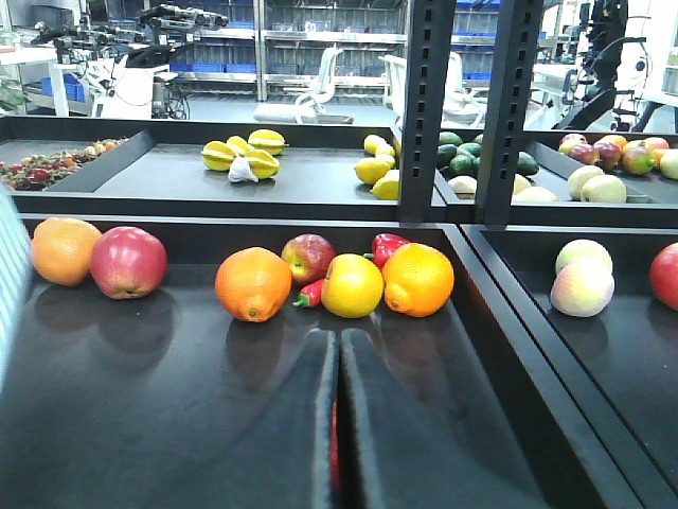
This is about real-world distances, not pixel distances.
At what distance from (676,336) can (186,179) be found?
1003 millimetres

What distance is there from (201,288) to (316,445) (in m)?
0.708

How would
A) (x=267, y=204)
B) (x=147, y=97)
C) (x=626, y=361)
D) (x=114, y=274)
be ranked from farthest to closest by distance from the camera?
(x=147, y=97) > (x=267, y=204) > (x=114, y=274) > (x=626, y=361)

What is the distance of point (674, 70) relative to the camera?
8.220 ft

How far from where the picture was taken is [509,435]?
1.635ft

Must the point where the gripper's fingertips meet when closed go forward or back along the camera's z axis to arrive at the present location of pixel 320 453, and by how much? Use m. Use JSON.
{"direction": "back", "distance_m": 0.049}

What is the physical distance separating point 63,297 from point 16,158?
834 millimetres

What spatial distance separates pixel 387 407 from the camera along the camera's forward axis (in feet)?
0.275

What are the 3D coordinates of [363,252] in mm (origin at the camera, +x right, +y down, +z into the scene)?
(42, 20, 820)

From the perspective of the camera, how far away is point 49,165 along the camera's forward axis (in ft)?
3.963

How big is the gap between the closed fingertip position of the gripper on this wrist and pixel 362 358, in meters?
0.021

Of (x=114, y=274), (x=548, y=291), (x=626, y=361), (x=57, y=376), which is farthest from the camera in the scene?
(x=548, y=291)

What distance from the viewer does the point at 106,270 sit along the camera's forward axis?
0.676m

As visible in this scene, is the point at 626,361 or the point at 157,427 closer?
the point at 157,427

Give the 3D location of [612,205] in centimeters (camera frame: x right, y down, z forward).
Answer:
(48.2, -6.2, 92.5)

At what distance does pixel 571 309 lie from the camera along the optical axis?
2.249 feet

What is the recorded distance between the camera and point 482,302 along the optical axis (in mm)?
615

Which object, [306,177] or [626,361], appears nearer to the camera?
[626,361]

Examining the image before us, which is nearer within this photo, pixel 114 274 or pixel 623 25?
pixel 114 274

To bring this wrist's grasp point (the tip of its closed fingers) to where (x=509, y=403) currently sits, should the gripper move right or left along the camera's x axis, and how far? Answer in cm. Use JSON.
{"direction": "right", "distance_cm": 16.8}

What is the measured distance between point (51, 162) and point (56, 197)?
1.332ft

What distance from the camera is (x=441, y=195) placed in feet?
3.166

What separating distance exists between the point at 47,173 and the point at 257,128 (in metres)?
0.575

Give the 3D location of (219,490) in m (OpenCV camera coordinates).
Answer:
(-0.013, 0.028, 0.060)

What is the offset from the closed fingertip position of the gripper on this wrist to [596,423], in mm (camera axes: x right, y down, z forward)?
(205, 115, 298)

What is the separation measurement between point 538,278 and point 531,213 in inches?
5.83

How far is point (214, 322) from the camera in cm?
66.9
